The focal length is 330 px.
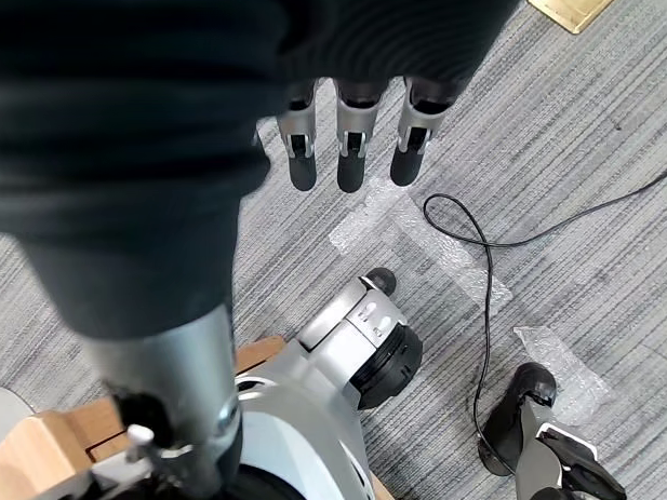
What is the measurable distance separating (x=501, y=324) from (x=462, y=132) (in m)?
0.385

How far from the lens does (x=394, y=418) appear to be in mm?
653

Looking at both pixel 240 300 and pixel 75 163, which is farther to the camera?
pixel 240 300

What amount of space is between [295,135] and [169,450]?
133mm

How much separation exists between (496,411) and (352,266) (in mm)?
388

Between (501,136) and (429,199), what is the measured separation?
196 mm

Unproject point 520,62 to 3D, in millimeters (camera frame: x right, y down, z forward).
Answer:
(363, -365, 654)

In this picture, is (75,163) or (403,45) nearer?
(75,163)

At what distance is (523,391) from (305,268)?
1.539ft

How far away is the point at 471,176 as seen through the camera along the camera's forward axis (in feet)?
2.153

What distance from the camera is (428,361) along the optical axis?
649 mm

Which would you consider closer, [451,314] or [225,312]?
[225,312]

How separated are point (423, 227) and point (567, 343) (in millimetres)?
342

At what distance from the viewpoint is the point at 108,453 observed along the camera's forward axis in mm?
250

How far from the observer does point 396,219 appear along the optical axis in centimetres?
67.5

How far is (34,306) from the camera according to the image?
81.5 centimetres

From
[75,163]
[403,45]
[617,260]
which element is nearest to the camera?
[75,163]

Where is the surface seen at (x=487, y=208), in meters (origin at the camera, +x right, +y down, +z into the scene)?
(0.299, -0.080, 0.648)

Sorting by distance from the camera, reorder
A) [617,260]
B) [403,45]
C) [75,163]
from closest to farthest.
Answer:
[75,163] → [403,45] → [617,260]

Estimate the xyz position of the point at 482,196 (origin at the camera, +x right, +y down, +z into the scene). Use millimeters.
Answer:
(292, -105, 651)

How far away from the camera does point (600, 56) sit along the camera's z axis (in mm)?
631

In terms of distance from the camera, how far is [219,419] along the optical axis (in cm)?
8.7

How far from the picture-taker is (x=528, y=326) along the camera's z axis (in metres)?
0.624
